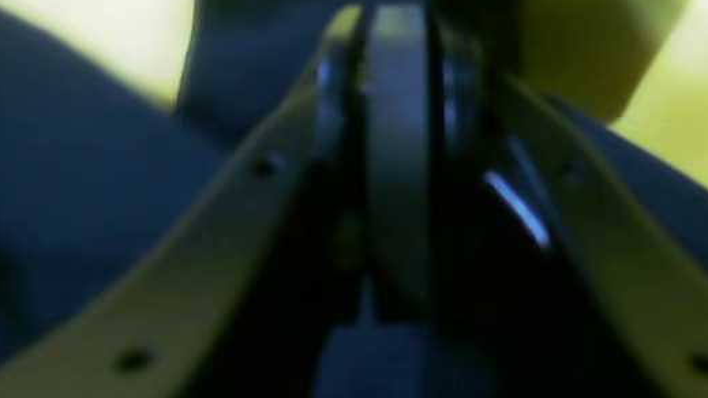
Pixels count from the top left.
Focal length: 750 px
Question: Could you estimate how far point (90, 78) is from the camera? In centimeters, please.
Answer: 21.2 cm

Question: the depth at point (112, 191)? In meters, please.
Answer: 0.202 m

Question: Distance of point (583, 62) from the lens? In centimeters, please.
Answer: 18.3 cm

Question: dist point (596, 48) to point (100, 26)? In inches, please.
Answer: 5.6 in

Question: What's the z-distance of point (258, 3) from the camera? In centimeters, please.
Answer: 19.6 cm

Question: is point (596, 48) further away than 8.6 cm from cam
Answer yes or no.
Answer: yes

